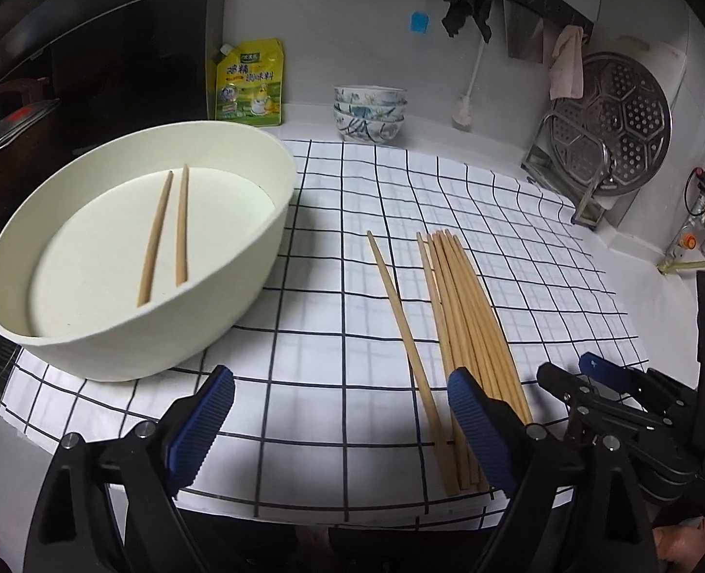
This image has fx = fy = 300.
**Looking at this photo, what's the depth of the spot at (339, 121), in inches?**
around 16.4 inches

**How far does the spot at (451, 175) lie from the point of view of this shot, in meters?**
around 0.406 meters

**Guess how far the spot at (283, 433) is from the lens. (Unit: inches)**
around 6.1 inches

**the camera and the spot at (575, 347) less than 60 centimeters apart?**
yes

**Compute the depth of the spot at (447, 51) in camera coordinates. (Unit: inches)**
around 16.1 inches

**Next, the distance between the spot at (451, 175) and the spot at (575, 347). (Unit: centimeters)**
around 29.5 centimeters

